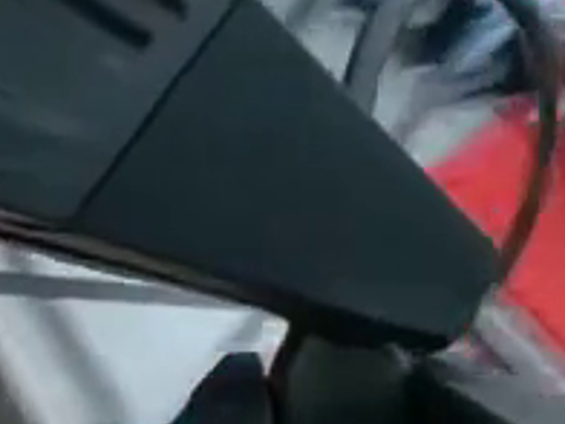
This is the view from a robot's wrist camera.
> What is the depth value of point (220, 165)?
About 8.5 cm
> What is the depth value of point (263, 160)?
About 8.6 cm
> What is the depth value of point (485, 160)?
About 127.7 cm
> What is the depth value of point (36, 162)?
About 8.2 cm
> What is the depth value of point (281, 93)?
About 8.6 cm
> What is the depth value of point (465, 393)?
About 8.1 cm
